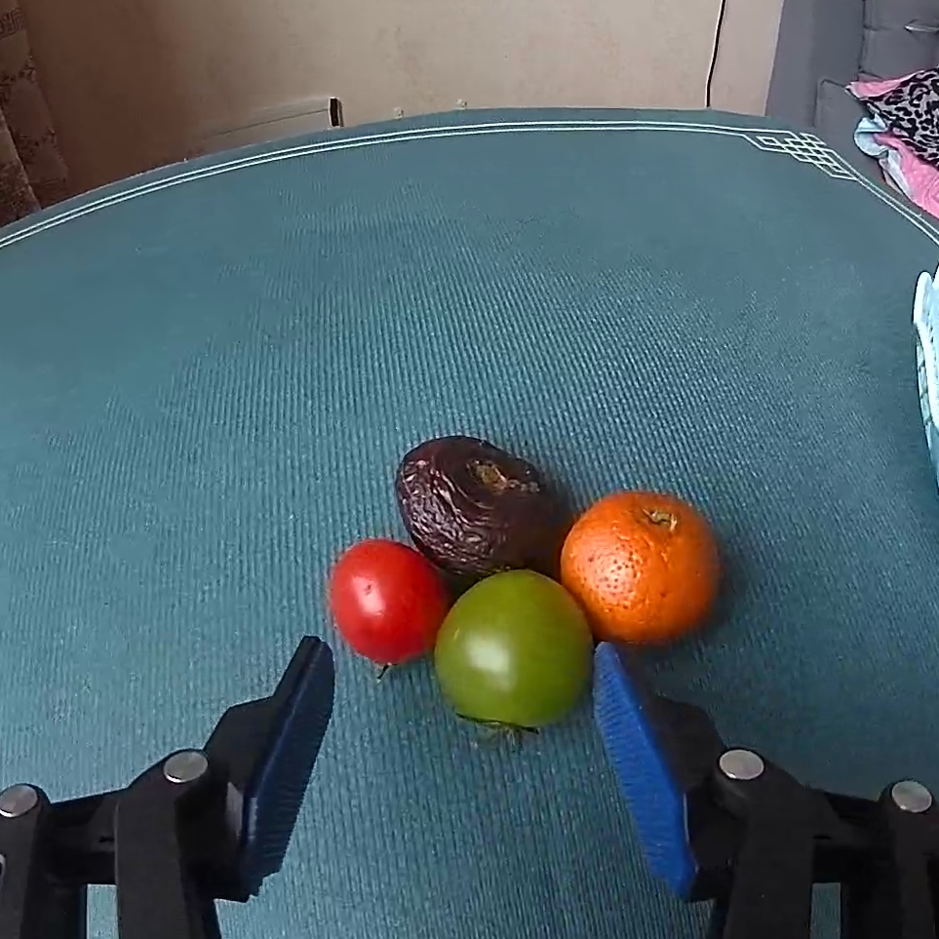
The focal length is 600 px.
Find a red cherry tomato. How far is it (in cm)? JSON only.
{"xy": [386, 590], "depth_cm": 13.0}
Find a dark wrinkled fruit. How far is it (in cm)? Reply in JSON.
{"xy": [478, 510], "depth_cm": 14.0}
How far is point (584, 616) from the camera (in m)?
0.13
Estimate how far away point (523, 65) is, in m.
1.07
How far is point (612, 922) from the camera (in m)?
0.11
